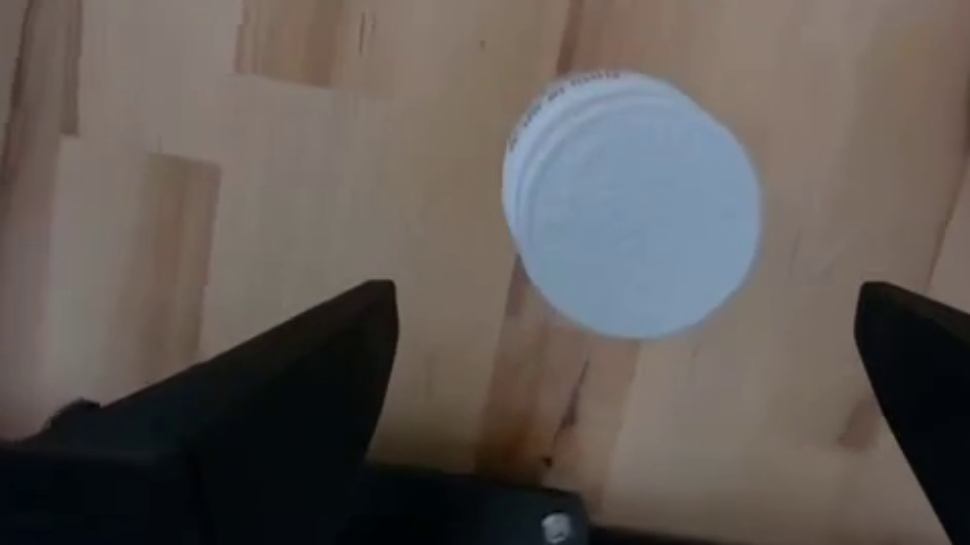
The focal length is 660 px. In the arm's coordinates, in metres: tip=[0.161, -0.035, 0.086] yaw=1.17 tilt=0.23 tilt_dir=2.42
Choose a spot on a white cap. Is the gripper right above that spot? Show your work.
White cap: at (629, 188)
Going straight down, the gripper lands at: (633, 305)
Error right in the image ≈ -0.001 m
Error up in the image ≈ 0.021 m
Image right, in the arm's axes = (cos(yaw), sin(yaw)) = (cos(1.17), sin(1.17)) = (0.390, 0.921)
Image up, in the arm's axes = (-sin(yaw), cos(yaw)) = (-0.921, 0.390)
Move = error right * image right + error up * image up = -0.001 * (0.390, 0.921) + 0.021 * (-0.921, 0.390) = (-0.020, 0.007) m
Goal = tip + move = (0.161, -0.035) + (-0.020, 0.007) = (0.141, -0.028) m
Distance to move = sqrt((-0.020)^2 + 0.007^2) = 0.021 m
Lined up (within 0.02 m)? 0.021 >= 0.02, so no
